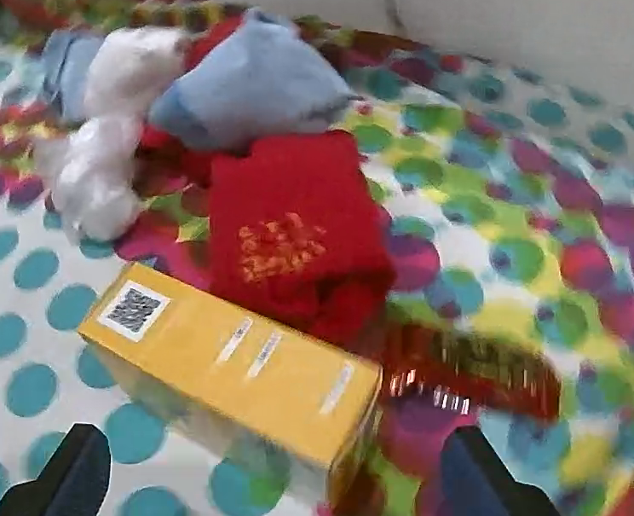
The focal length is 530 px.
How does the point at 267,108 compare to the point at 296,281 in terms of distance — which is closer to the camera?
the point at 296,281

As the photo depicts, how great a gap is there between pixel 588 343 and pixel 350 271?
0.105 metres

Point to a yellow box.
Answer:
[242, 370]

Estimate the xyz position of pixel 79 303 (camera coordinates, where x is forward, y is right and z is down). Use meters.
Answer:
(0.211, -0.103, 0.019)

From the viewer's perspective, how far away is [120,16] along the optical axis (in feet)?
1.242

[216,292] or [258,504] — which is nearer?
[258,504]

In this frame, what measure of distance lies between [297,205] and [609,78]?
234mm

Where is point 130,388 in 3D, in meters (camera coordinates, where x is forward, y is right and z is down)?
(0.166, -0.063, 0.044)

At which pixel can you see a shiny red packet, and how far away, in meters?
[472,370], 0.167 meters

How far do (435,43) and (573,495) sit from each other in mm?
276

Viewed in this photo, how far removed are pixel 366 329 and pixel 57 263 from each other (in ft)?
0.480

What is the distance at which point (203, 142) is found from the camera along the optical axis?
22.1 centimetres

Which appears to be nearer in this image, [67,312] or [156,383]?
[156,383]

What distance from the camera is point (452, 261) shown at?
21.6cm

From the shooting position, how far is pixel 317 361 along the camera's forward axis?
0.134 meters

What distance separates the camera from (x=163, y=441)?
17.1 cm

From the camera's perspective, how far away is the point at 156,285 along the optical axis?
5.98 inches

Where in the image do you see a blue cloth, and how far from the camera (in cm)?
[250,80], 20.0 cm

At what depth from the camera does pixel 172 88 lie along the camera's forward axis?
8.26 inches

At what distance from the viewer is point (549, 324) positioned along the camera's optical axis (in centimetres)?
19.6

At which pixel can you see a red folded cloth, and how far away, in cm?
(294, 233), 17.5 cm
